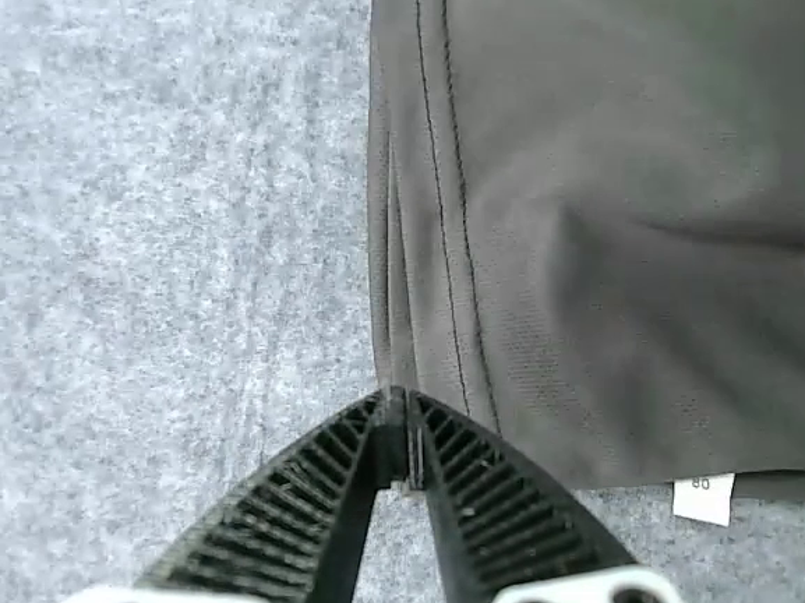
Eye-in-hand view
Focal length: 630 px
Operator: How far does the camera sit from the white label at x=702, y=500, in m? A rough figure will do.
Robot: The white label at x=702, y=500 sits about 0.17 m away.
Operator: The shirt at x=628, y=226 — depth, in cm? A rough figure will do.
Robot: 15 cm.
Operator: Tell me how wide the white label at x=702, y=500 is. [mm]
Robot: That'd be about 15 mm.
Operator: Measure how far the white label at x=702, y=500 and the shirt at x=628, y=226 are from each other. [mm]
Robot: Looks like 77 mm.
